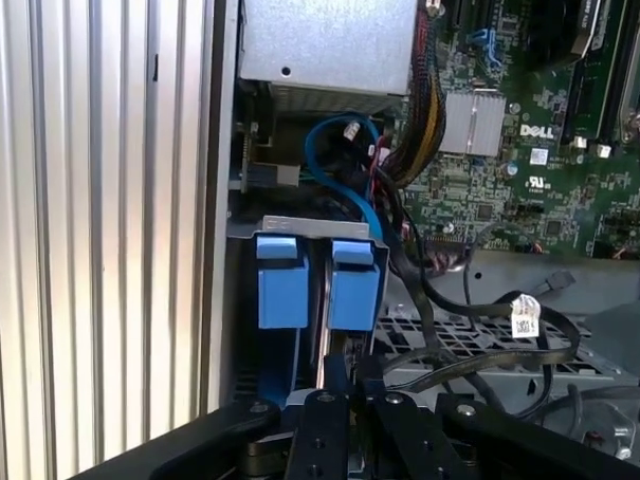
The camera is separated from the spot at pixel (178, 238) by 0.33 m.
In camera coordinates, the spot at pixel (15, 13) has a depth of 0.29 m.
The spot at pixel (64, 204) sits 0.32 m from the camera.
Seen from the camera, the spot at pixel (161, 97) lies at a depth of 0.31 m.
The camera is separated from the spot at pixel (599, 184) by 0.32 m.
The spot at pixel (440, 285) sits 0.33 m from the camera.
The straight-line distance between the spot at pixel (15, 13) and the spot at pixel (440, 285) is 0.37 m.
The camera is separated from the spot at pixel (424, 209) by 0.31 m.
